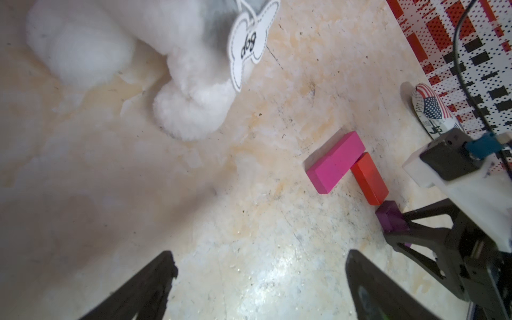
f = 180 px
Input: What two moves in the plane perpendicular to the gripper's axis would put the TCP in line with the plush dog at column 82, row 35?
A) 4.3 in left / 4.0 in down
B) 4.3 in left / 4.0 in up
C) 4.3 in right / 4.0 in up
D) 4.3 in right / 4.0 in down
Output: B) 4.3 in left / 4.0 in up
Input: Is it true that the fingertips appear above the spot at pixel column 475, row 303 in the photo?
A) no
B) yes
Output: B) yes
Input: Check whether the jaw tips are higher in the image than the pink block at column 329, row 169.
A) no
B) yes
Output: A) no
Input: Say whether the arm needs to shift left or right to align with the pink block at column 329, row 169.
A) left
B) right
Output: B) right
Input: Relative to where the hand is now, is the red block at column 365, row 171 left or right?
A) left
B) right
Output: B) right
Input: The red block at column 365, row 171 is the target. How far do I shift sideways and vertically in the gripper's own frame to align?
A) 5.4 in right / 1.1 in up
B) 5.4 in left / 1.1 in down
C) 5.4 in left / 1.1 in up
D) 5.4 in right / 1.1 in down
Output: D) 5.4 in right / 1.1 in down
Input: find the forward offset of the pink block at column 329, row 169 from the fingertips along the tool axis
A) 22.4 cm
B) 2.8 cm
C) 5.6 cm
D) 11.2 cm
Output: D) 11.2 cm
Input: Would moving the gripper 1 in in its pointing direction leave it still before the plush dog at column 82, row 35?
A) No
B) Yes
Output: B) Yes
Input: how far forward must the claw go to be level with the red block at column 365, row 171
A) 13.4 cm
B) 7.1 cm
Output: A) 13.4 cm
